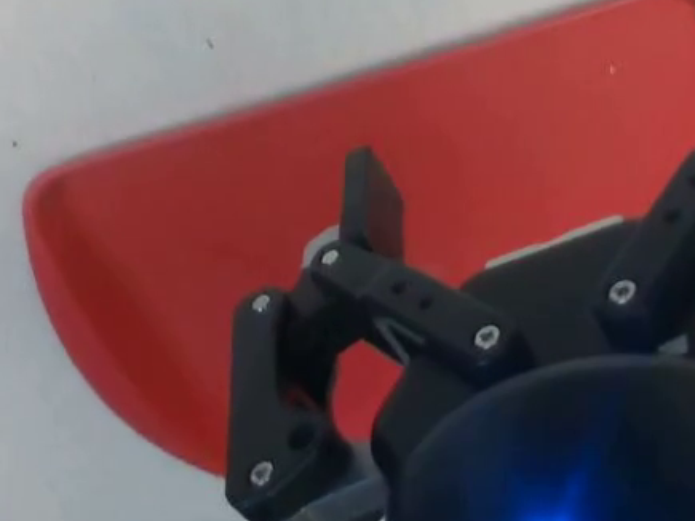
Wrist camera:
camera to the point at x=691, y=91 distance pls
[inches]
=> I'd say 17.8in.
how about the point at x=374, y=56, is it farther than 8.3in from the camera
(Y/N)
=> Y.
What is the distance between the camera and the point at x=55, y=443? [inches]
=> Roughly 24.8in from the viewpoint.
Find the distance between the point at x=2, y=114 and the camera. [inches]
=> Maybe 18.4in.
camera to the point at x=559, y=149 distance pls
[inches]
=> Close to 18.6in.
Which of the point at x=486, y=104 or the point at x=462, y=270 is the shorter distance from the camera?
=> The closer one is the point at x=486, y=104.
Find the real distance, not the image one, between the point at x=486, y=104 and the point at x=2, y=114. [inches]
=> Just about 9.0in.
